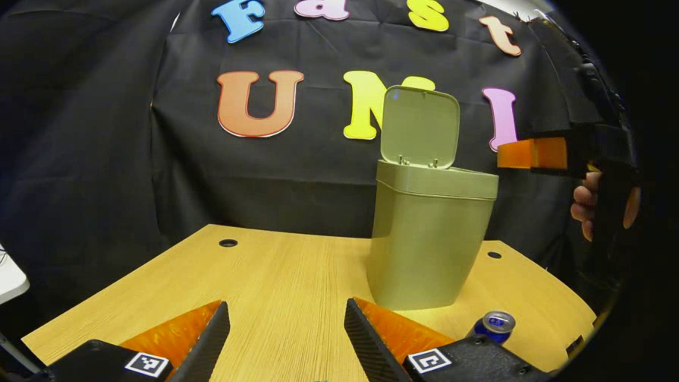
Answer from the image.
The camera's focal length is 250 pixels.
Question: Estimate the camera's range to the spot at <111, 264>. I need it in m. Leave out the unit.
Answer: 0.506

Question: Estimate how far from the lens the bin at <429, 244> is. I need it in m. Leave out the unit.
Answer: 0.343

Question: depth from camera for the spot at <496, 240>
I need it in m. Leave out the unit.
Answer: 0.798

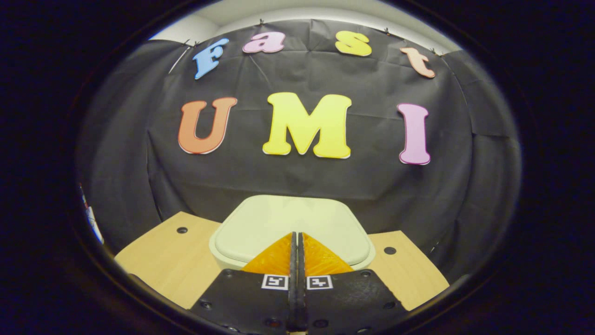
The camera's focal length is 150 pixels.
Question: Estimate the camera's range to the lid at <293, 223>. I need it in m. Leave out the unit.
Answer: 0.200

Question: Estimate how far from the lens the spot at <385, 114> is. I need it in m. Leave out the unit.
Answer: 0.498

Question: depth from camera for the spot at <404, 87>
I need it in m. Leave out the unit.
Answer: 0.444

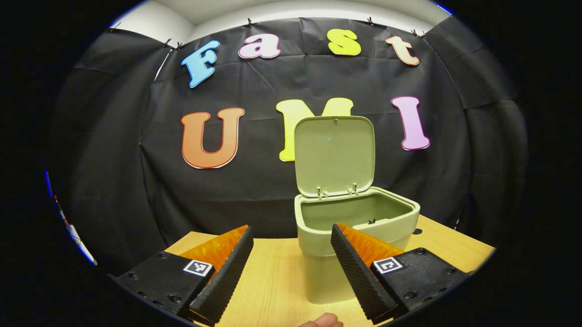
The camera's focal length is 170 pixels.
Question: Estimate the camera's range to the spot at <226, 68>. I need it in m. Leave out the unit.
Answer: 0.636

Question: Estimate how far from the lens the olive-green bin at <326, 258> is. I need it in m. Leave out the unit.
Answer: 0.163

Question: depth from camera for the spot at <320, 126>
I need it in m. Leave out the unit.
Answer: 0.325

